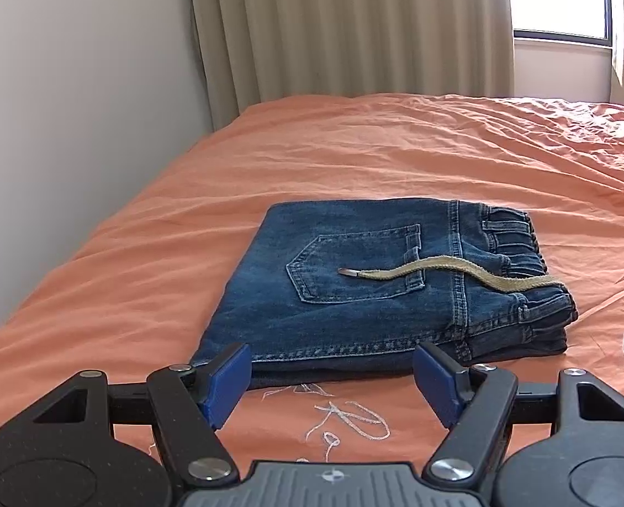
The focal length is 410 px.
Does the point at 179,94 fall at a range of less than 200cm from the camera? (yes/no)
Yes.
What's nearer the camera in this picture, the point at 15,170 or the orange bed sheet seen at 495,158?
The orange bed sheet seen at 495,158.
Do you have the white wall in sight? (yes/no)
Yes.
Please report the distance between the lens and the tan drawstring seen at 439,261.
33.6cm.
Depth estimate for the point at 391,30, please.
150.3cm.
